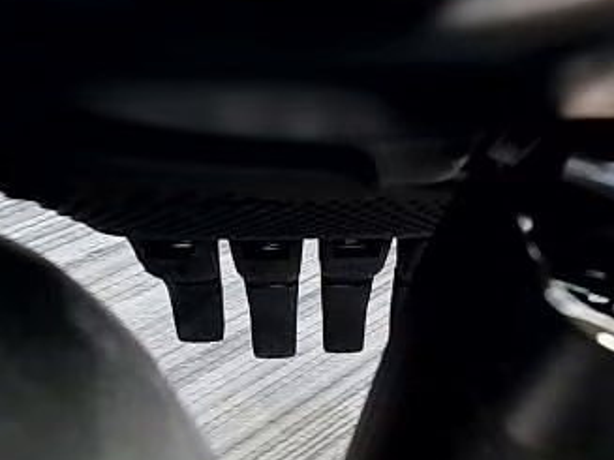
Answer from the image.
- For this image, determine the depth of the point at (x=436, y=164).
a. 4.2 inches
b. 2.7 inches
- b
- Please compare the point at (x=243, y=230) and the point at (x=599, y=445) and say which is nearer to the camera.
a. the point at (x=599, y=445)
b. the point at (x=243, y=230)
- a
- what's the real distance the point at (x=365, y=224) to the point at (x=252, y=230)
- 0.7 inches
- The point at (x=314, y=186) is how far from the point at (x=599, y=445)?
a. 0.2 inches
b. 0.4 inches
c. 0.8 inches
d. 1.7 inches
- d
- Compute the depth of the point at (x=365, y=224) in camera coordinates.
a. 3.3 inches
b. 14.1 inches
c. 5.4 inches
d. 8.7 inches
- a
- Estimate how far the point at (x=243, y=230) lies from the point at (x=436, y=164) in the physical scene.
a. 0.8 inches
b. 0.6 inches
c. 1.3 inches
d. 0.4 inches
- c
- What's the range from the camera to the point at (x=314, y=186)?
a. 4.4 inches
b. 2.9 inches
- b
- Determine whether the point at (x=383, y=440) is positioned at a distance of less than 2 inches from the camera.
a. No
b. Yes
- a
